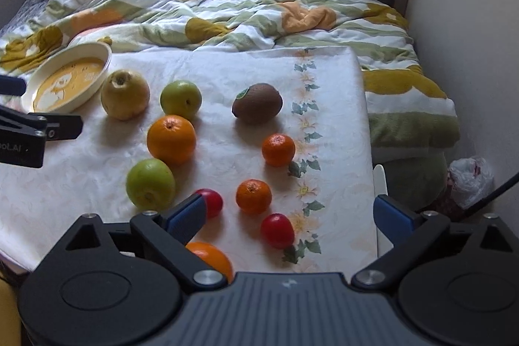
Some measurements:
Question: For my lab report, what is the width of the kiwi?
Answer: 6 cm

Question: Find the real distance, not the image one, between the small red tomato at (x=277, y=232) and the kiwi at (x=259, y=103).
Answer: 15 cm

Question: Say the depth of the small red tomato at (x=277, y=232).
Answer: 24 cm

